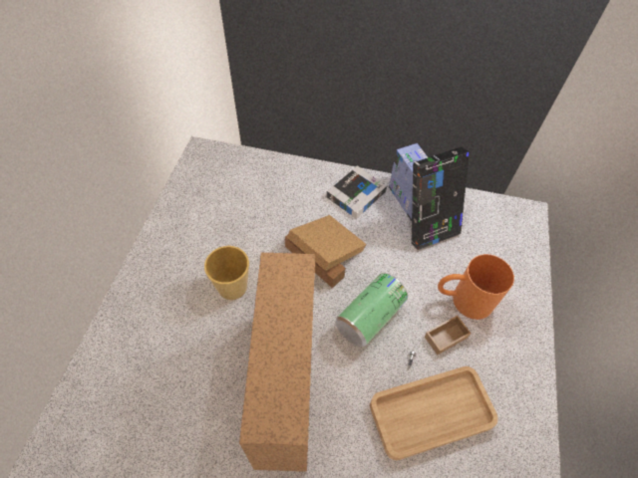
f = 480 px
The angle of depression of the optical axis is 56 deg.
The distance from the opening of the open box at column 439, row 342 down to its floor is 1.9 cm.
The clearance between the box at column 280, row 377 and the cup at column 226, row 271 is 4.5 cm.
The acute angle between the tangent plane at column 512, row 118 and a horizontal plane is 90 deg.
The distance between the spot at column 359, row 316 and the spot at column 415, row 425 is 18.6 cm.
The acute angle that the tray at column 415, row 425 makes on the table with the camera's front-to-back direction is 71 deg.
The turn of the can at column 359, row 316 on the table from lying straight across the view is 47 deg.
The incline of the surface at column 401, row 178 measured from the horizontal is 90 deg.
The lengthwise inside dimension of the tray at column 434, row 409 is 16.6 cm.
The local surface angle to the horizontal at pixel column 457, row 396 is 0 deg.
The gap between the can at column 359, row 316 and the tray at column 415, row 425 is 7.5 cm.
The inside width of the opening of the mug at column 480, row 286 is 7.4 cm.
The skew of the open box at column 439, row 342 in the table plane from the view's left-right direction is 29 deg.
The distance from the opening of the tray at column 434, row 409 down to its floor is 1.3 cm.
